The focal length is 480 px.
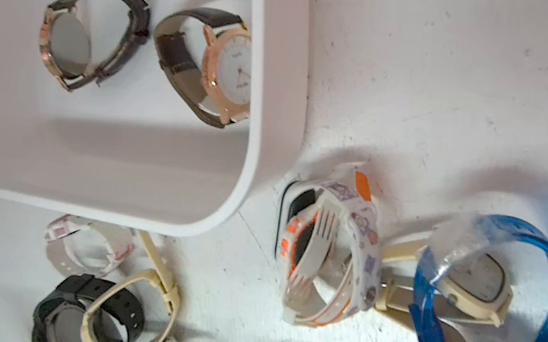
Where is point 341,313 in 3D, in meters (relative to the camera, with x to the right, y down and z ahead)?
(0.033, 0.063, 0.227)

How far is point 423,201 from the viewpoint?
229mm

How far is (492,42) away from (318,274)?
0.13 m

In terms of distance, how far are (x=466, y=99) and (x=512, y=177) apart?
0.128 feet

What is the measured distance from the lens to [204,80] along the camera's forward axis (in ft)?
0.82

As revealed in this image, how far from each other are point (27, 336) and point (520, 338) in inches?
15.34

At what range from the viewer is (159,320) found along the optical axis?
1.132 ft

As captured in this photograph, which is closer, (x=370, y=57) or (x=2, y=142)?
(x=370, y=57)

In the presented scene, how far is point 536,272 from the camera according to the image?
0.20m

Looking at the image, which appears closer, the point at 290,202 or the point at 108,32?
the point at 290,202

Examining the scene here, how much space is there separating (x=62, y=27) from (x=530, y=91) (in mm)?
285

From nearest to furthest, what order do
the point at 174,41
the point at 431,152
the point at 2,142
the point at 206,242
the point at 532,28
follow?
the point at 532,28
the point at 431,152
the point at 174,41
the point at 206,242
the point at 2,142

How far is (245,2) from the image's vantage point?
268 millimetres

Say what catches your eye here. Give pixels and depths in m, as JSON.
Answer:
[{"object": "black plastic watch", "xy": [61, 340], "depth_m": 0.353}]

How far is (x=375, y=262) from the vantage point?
22.0 centimetres

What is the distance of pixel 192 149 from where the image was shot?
30.6cm

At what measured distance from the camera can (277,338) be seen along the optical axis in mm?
288

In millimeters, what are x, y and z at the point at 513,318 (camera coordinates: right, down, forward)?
(111, 63, 212)
